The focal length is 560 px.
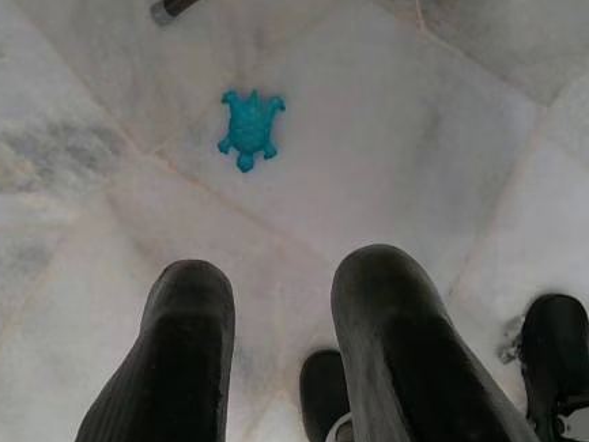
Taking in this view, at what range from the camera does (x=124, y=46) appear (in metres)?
0.65

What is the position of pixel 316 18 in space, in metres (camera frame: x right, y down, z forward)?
(0.023, -0.233, 0.658)

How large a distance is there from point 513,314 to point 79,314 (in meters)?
0.50

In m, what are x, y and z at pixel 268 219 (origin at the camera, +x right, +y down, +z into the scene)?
(-0.031, -0.001, 0.633)

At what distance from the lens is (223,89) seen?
643mm

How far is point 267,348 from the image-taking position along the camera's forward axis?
622 mm

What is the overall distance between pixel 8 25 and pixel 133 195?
257 mm

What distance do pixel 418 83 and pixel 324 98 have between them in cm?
10.9

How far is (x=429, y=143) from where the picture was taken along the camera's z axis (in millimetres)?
653

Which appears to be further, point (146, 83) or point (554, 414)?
point (146, 83)

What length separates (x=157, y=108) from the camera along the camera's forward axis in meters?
0.64

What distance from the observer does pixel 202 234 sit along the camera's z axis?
0.63 meters

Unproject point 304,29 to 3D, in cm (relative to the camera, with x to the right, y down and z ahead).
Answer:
(0.9, -22.0, 65.5)

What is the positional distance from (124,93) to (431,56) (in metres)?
0.36

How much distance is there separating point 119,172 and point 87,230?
77mm

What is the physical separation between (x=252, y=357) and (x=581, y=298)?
1.247ft

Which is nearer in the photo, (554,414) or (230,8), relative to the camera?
(554,414)

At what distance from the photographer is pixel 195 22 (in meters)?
0.65

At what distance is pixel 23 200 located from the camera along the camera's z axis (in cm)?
62.6

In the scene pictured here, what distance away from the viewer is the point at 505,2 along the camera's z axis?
2.211 ft
